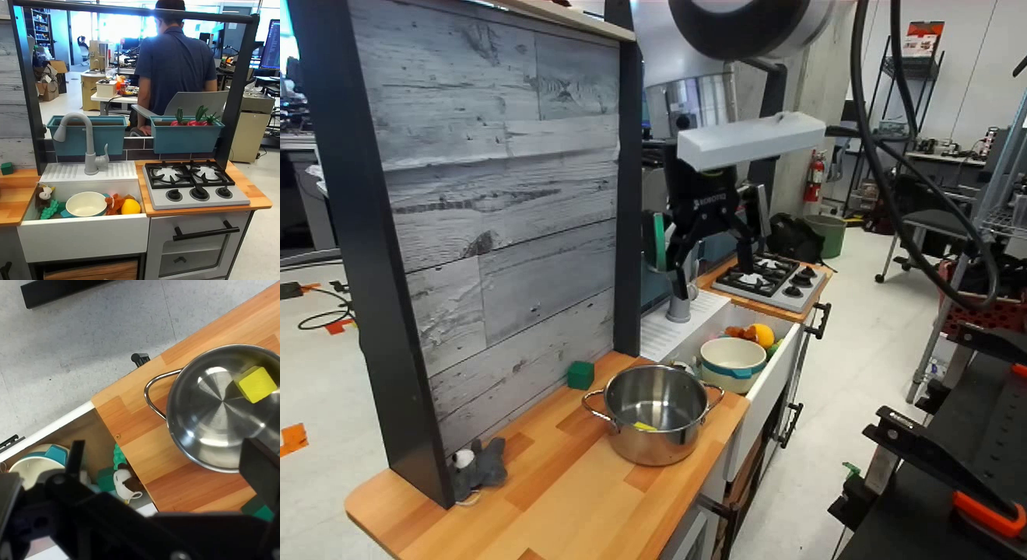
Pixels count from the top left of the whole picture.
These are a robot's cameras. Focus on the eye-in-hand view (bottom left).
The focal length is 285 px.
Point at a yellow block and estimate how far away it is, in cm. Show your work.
Pixel: (256, 384)
Opposite edges: (246, 371), (265, 397)
Span in pixels = √((265 − 246)² + (397 − 371)²) = 32 px
True span ≈ 3.5 cm
Distance from the camera = focal length × true span ÷ span in pixels = 285 × 3.5 ÷ 32 = 31.2 cm
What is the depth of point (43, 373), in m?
1.01
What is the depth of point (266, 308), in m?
0.32
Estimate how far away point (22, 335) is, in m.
0.99
